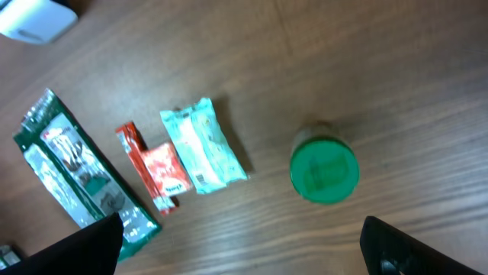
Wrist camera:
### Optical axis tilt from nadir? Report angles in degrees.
20

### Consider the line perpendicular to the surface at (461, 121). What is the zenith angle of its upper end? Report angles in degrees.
0

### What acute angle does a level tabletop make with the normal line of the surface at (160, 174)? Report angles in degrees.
86

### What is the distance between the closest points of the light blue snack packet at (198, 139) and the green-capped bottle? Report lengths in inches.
2.9

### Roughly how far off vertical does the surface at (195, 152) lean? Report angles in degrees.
79

